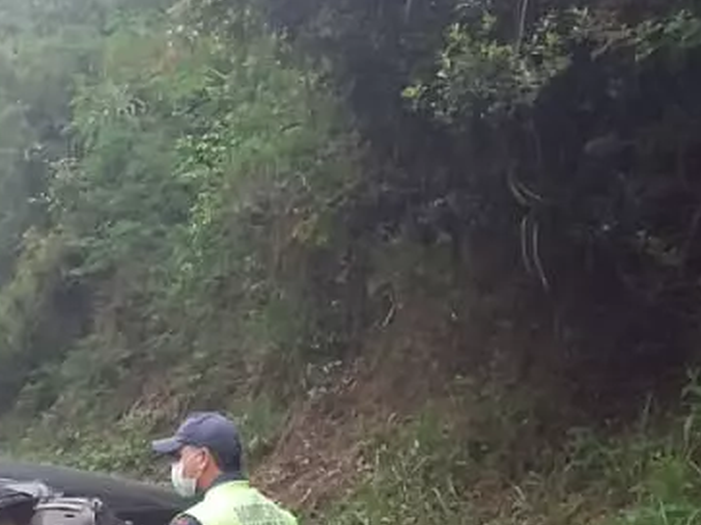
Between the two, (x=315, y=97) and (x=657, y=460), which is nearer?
(x=657, y=460)

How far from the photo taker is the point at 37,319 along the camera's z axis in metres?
14.3

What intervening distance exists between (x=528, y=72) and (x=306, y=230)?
2749mm

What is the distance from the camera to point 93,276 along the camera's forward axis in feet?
46.2

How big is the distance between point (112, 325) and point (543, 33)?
24.7 feet

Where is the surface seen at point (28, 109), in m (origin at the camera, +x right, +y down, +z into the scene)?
(-2.84, -1.35, 14.82)

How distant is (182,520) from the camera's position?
4921 mm

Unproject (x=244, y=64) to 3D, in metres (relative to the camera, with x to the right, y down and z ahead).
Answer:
(-0.62, -1.14, 9.78)

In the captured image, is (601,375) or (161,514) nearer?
(161,514)

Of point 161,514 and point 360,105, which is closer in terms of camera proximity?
point 161,514

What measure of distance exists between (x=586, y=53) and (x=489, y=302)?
1.61 meters

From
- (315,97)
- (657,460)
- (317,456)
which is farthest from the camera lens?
(317,456)

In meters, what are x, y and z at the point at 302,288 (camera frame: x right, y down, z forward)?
(-0.31, 0.17, 10.80)

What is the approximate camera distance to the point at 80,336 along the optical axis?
1434 centimetres

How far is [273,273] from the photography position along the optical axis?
10994 mm

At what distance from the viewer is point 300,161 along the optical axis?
9452mm

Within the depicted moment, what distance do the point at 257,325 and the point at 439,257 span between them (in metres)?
3.03

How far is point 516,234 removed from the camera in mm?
7712

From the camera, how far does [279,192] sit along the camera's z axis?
34.0 ft

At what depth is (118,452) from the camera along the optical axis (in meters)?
12.5

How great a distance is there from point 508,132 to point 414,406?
8.01 feet

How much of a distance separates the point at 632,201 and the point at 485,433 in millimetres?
1547

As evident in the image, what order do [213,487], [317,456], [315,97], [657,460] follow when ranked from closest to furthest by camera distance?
[213,487] → [657,460] → [315,97] → [317,456]
